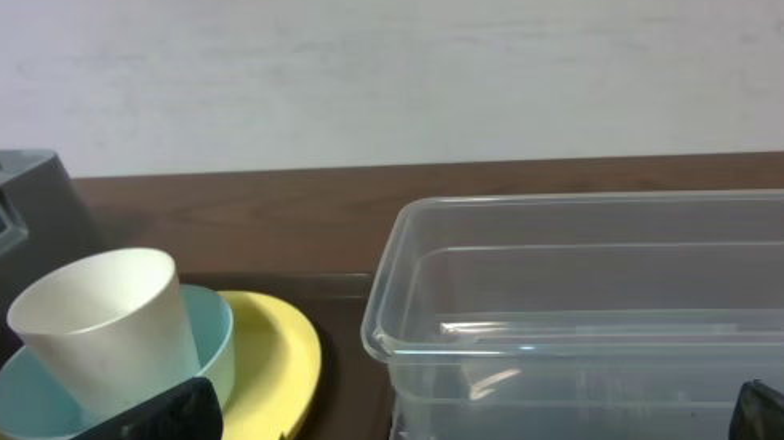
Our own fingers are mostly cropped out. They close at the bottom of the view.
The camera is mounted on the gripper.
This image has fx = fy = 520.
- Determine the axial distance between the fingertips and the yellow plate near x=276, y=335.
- 21.7 centimetres
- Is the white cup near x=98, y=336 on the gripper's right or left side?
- left
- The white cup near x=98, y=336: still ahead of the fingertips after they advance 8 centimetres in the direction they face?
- yes
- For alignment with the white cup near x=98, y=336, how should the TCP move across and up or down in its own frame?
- 17.5 centimetres left; 7.2 centimetres down
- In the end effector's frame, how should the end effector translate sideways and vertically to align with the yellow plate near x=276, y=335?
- 13.1 centimetres left; 13.4 centimetres down
